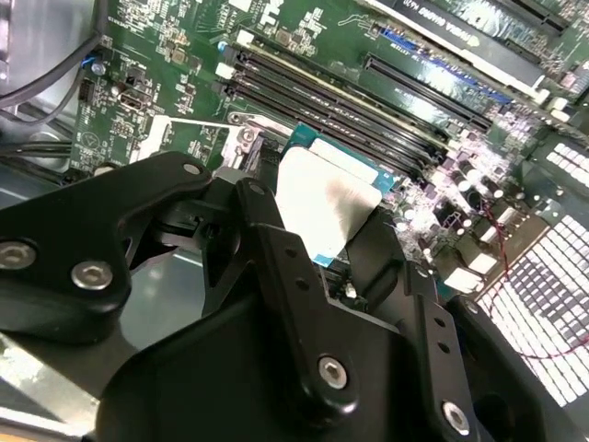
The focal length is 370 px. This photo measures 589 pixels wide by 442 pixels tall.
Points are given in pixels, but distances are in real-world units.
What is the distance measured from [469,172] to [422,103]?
0.058 m

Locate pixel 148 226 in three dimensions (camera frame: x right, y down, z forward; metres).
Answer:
(-0.039, 0.002, 0.099)

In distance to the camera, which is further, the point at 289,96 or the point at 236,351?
the point at 289,96

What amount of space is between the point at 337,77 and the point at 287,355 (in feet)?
0.641

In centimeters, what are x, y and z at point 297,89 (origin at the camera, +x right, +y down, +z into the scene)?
(0.3, -7.9, 22.4)

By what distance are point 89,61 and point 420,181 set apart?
0.706ft

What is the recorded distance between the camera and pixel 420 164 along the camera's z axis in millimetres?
245

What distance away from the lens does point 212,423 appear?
0.174 ft

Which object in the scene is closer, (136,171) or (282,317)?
(282,317)

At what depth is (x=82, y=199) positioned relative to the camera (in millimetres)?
76

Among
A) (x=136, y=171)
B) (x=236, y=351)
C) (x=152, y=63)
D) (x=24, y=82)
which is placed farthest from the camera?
(x=24, y=82)

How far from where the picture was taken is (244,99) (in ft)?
0.757

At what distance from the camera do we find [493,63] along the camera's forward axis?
152 mm

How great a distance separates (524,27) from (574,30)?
0.098 feet

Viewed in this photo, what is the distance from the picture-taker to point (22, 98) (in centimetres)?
17.9

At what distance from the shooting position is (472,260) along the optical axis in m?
0.261

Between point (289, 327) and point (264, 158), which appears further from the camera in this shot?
point (264, 158)

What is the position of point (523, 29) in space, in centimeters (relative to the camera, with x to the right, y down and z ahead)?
(13.1, -10.8, 20.6)

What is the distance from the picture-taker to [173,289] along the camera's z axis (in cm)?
26.4

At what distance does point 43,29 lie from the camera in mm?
226

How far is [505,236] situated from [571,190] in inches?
2.37

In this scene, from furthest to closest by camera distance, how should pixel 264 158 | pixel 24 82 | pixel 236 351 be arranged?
pixel 24 82 > pixel 264 158 > pixel 236 351

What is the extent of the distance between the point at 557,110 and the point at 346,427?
0.174m
